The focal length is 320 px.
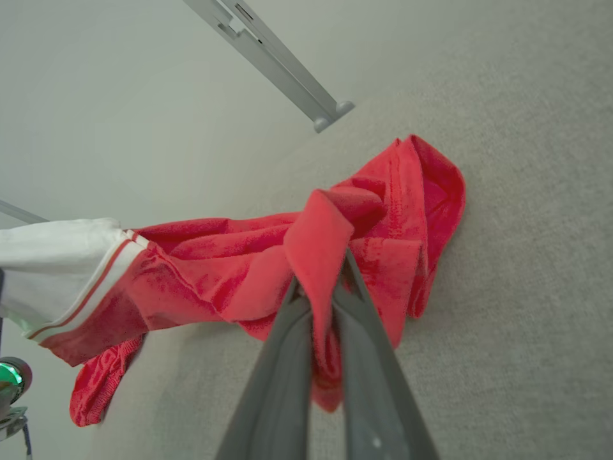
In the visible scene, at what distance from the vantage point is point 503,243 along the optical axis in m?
0.172

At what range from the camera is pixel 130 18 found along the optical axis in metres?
0.575

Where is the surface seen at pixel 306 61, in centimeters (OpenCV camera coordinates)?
(0.1, -32.9, 61.4)

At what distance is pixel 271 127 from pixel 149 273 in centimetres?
58.6

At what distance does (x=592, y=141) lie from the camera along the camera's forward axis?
163 millimetres

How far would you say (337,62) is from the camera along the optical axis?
1.989ft

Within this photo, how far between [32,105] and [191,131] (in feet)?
1.205

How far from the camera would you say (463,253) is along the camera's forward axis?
0.186 metres

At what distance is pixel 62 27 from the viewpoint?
1.922 feet

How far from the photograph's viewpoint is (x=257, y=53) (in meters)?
0.607

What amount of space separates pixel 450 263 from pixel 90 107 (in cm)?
86.0

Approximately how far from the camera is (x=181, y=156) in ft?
2.800

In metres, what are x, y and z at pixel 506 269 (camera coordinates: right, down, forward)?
(0.107, 0.021, 0.166)

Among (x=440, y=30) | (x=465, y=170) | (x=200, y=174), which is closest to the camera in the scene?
(x=465, y=170)

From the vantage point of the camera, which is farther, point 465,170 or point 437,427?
point 465,170

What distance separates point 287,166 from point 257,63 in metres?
0.314

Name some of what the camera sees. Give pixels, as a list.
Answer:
- red cloth (322, 250)

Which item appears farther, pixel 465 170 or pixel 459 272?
pixel 465 170
